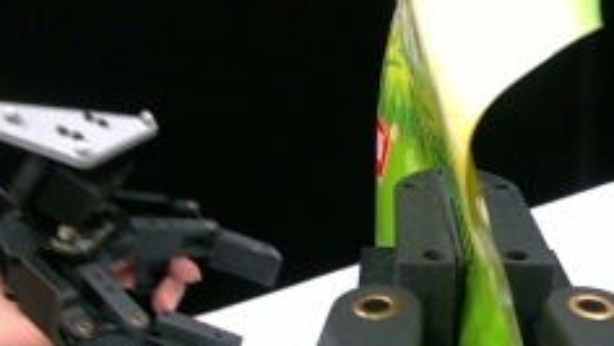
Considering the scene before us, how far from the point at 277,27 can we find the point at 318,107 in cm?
16.1

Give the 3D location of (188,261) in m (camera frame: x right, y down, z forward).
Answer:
(-0.068, 0.053, 0.351)

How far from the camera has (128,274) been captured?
1.119 ft

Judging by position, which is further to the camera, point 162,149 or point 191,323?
point 162,149

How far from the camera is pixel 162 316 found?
0.28m

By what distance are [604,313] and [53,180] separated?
269 mm

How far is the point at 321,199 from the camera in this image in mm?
1136

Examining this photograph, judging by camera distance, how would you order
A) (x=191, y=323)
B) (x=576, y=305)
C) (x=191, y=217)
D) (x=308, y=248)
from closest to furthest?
(x=576, y=305), (x=191, y=323), (x=191, y=217), (x=308, y=248)

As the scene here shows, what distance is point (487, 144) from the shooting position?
3.967ft

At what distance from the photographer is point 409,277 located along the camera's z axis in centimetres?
7.9

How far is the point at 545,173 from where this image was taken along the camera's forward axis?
1260 millimetres

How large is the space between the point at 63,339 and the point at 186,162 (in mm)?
809

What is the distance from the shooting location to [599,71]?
3.870 feet

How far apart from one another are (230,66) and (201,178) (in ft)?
0.69

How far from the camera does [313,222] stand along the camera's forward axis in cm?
115.1

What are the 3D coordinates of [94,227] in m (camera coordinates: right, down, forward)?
(-0.106, 0.028, 0.310)

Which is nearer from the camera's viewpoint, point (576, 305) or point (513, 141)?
point (576, 305)

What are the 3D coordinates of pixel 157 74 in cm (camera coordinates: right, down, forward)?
(-24.3, -16.4, 100.8)

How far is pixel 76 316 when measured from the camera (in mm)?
267

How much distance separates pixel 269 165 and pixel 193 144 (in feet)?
0.46

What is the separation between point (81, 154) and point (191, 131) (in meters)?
0.78

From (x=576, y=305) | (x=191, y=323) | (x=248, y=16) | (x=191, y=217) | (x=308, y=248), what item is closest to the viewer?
(x=576, y=305)
